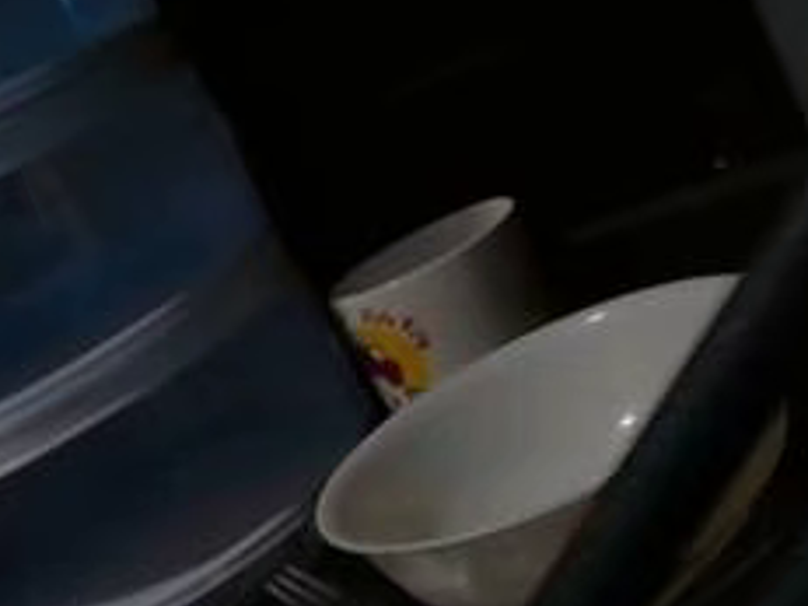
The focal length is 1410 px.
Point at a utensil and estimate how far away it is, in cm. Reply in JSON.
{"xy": [449, 292], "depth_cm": 54.3}
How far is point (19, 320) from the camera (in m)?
0.564
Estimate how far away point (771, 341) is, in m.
0.089
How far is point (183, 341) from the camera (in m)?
0.551
